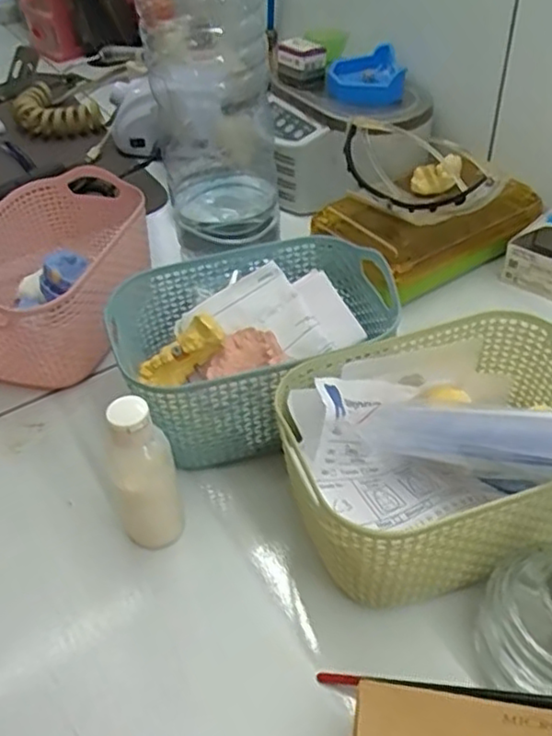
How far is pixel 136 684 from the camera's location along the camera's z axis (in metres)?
0.323

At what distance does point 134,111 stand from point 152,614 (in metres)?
0.557

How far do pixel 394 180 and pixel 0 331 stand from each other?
1.130 feet

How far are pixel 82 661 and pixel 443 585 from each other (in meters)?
0.185

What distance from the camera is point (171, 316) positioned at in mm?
451

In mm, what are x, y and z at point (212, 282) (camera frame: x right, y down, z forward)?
(-44, -59, 446)

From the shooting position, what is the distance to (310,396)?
1.186 feet

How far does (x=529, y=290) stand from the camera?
52.2cm

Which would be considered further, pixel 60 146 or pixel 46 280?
pixel 60 146

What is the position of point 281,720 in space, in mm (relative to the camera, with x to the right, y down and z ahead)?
(3, 162, 308)

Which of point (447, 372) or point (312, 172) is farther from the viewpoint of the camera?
point (312, 172)

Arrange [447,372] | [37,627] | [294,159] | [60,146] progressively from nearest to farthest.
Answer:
1. [37,627]
2. [447,372]
3. [294,159]
4. [60,146]

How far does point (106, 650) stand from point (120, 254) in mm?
277

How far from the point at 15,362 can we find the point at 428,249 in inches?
12.28

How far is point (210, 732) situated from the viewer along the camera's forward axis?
0.305 metres

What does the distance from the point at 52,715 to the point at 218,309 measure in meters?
0.246

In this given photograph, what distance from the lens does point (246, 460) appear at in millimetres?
408

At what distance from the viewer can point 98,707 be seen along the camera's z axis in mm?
317

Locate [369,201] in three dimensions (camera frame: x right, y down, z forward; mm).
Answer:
(73, -130, 506)

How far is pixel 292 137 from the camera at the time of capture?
1.877 feet

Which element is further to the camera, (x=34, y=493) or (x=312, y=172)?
(x=312, y=172)

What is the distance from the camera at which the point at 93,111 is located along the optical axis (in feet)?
2.536

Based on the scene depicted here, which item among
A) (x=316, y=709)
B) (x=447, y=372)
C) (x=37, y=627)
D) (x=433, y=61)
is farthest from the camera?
(x=433, y=61)
